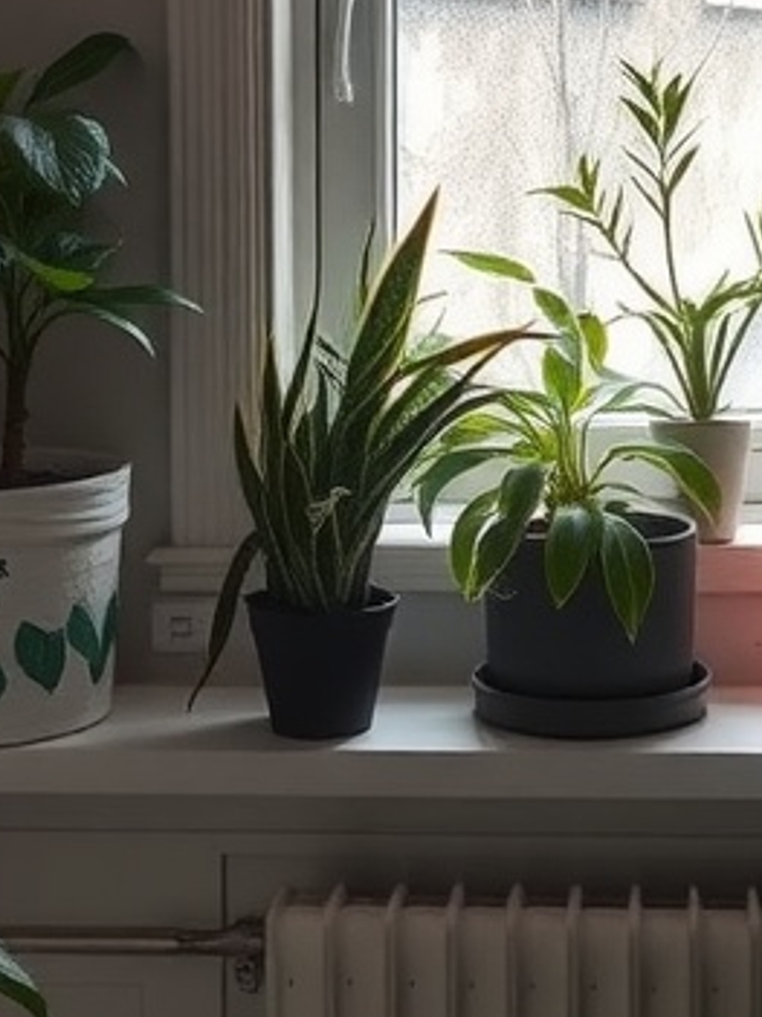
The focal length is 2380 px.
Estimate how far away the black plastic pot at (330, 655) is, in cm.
223.8
